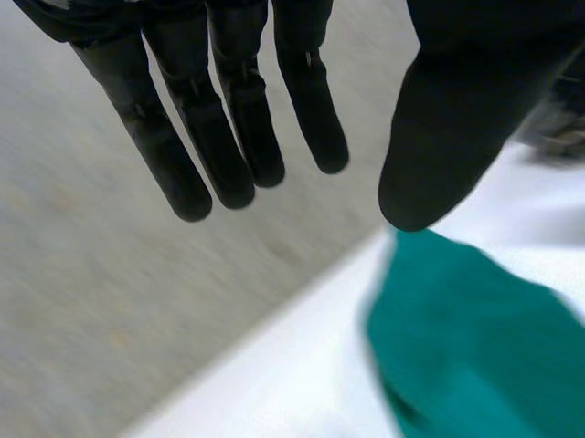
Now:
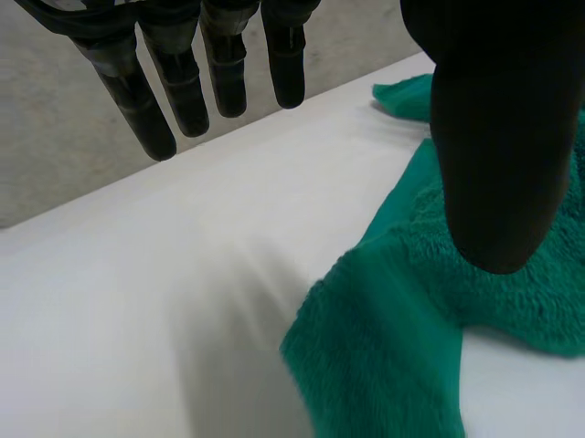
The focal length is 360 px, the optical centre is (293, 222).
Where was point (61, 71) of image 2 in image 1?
[120, 283]
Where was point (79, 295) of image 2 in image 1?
out of view
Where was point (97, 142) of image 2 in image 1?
[155, 337]
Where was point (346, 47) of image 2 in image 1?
[359, 191]
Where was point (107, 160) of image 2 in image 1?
[166, 351]
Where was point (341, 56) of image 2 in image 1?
[356, 199]
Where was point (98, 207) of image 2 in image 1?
[166, 408]
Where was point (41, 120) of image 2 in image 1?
[105, 331]
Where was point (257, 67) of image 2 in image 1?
[286, 230]
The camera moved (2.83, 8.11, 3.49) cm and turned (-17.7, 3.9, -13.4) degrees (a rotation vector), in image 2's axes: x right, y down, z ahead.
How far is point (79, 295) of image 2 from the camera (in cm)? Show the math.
Same point in image 1: out of view, so can't triangulate
Depth ≈ 39.9 cm
